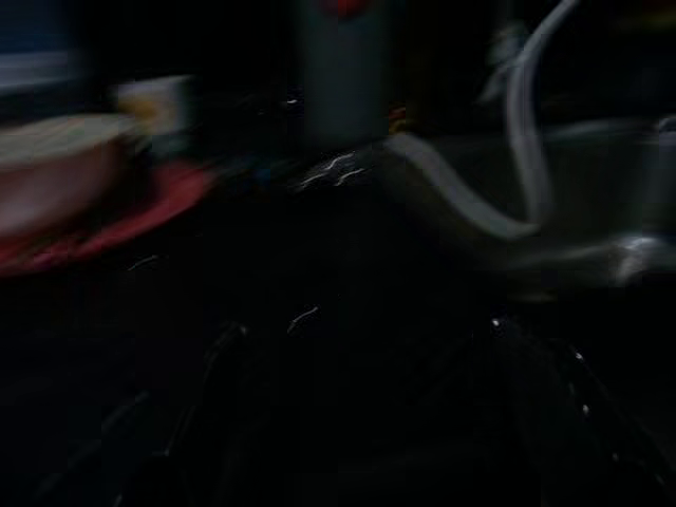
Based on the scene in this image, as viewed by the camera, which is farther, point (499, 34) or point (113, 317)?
point (499, 34)

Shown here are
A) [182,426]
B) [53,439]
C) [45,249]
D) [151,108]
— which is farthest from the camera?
[151,108]

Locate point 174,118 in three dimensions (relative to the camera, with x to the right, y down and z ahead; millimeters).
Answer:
(-199, -164, 520)

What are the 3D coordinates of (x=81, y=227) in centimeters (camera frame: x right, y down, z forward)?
(-18.6, -2.0, 31.0)

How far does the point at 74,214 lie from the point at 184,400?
291mm

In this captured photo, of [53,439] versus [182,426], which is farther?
[53,439]

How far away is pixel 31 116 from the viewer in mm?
405

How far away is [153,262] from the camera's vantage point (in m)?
0.262

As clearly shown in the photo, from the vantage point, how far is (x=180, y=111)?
522 millimetres

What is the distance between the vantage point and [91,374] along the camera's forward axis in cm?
17.1

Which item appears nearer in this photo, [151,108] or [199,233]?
[199,233]

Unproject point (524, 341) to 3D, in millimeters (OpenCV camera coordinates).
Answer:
(40, 19, 94)

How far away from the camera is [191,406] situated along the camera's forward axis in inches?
2.92

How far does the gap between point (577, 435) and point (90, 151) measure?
0.322 metres

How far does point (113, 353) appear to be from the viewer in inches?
7.03

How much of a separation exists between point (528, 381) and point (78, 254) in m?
0.253

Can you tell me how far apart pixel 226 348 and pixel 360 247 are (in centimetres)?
16.6

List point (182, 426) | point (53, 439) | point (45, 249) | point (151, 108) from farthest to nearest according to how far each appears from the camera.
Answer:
point (151, 108) → point (45, 249) → point (53, 439) → point (182, 426)

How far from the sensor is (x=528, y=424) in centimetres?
8.8

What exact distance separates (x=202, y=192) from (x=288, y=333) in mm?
202

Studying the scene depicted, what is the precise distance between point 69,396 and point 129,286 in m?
0.084

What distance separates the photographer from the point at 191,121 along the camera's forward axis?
544mm

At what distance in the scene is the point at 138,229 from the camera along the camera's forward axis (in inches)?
11.27
